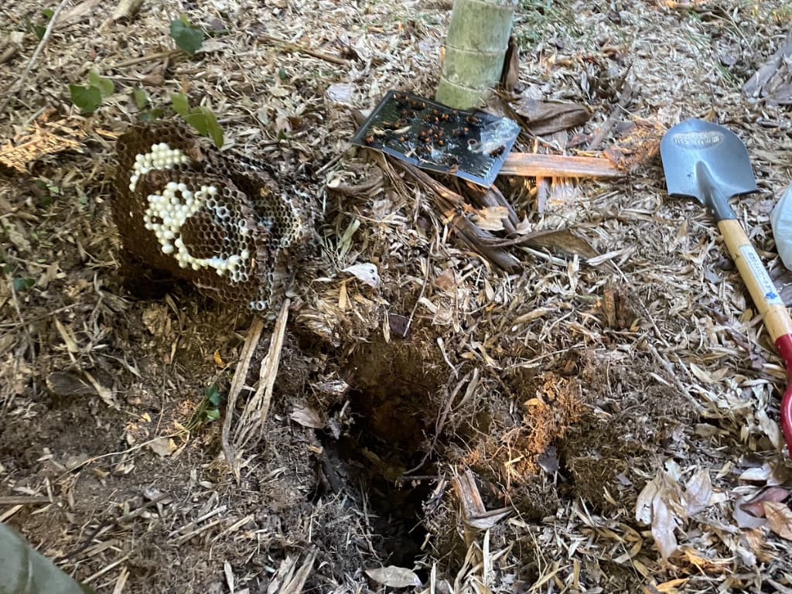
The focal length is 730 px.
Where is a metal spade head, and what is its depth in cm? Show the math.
Location: (706, 165)
Edges: (668, 131), (748, 193)
Span in the image = √((748 - 668)² + (193 - 131)²) = 101 px
True span ≈ 15.0 cm
Distance = focal length · true span / span in the image = 730 · 15.0 / 101 = 108.4 cm
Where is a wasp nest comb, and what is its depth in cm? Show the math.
Location: (204, 217)
Edges: (117, 154), (290, 278)
Span in the image = √((290 - 117)² + (278 - 154)²) = 213 px
True span ≈ 27.3 cm
Distance = focal length · true span / span in the image = 730 · 27.3 / 213 = 93.6 cm
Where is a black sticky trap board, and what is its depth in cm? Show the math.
Location: (438, 136)
Edges: (366, 121), (508, 151)
Span in the image = √((508 - 366)² + (151 - 121)²) = 145 px
True span ≈ 21.9 cm
Distance = focal length · true span / span in the image = 730 · 21.9 / 145 = 110.3 cm
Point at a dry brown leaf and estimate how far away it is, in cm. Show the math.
Location: (660, 512)
Edges: (657, 473), (665, 558)
Span in the image = √((665 - 657)² + (558 - 473)²) = 85 px
True span ≈ 10.0 cm
Distance = focal length · true span / span in the image = 730 · 10.0 / 85 = 85.9 cm
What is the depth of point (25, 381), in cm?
94.7
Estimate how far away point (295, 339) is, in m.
1.013
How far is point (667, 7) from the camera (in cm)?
134.7
